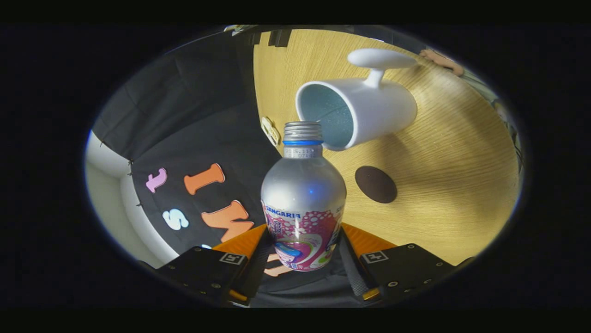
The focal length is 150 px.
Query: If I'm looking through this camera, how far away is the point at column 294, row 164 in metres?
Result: 0.097 metres
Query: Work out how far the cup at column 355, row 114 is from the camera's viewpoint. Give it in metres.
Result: 0.074 metres
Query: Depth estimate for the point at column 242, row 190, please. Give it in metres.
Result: 0.617 metres
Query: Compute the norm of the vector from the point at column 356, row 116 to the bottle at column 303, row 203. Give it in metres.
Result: 0.066 metres
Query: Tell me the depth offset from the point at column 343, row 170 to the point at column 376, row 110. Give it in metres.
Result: -0.172 metres
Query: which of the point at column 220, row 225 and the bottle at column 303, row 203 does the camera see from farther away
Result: The point at column 220, row 225
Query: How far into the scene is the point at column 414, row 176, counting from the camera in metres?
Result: 0.134 metres
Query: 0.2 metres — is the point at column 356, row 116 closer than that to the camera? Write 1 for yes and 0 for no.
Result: 1
